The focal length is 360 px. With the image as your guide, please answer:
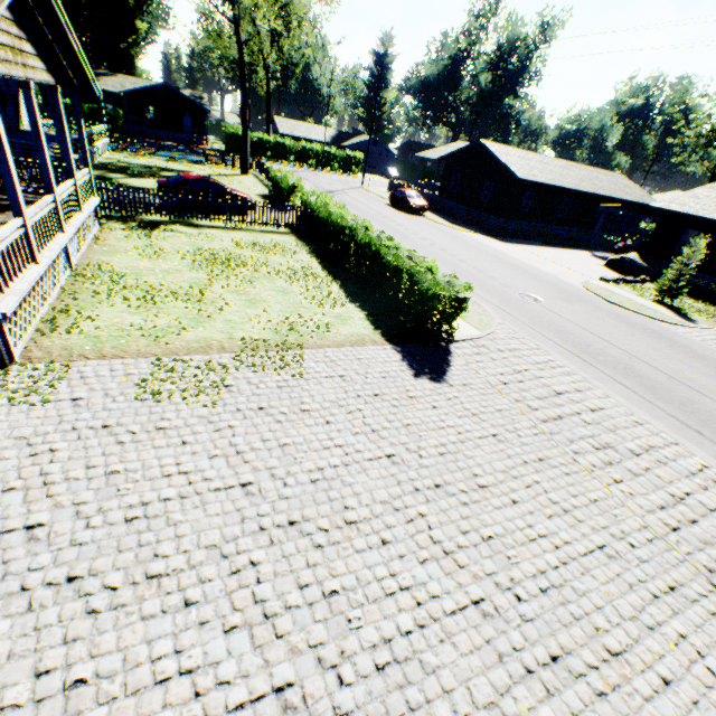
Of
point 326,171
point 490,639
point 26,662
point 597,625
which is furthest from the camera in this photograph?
point 326,171

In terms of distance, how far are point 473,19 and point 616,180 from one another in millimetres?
62890

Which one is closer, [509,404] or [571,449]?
[571,449]

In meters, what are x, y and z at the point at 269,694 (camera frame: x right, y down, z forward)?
(-0.86, 3.26, 3.48)

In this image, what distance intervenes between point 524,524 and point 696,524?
3385 millimetres

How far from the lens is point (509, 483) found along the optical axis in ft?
21.0

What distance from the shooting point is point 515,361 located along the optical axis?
10430 millimetres

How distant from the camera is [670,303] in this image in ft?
66.0

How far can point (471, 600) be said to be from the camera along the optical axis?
180 inches

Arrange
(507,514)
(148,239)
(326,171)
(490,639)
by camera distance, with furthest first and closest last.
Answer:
(326,171), (148,239), (507,514), (490,639)

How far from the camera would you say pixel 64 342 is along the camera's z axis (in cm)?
755

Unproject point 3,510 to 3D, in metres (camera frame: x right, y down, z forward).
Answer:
(-4.43, 1.91, 4.48)

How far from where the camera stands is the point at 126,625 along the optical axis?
373 centimetres

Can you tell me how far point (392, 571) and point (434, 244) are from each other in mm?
21078

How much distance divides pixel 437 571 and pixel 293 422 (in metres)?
3.42

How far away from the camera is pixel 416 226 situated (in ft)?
88.7

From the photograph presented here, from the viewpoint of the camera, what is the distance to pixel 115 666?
3453 millimetres

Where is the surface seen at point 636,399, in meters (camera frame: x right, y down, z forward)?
(7.65, 1.15, 9.85)

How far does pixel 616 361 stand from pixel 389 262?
8228 millimetres

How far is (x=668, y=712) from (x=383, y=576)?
131 inches

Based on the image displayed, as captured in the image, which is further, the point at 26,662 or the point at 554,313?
the point at 554,313

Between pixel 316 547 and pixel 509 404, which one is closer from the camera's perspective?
pixel 316 547

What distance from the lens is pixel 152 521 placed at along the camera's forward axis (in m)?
4.69
